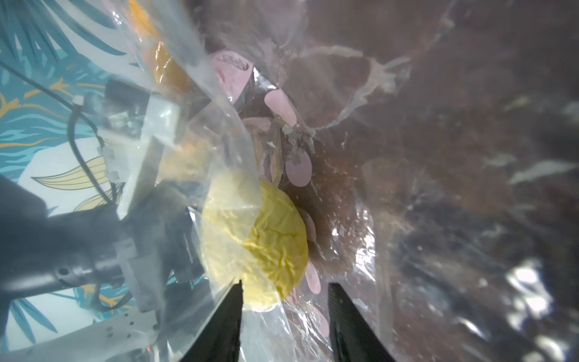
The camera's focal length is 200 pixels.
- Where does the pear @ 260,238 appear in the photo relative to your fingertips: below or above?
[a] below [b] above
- b
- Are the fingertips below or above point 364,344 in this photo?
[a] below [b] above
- b
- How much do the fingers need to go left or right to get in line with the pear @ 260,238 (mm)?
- 16 millimetres to the left
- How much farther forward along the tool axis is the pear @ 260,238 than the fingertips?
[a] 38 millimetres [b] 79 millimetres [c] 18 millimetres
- a
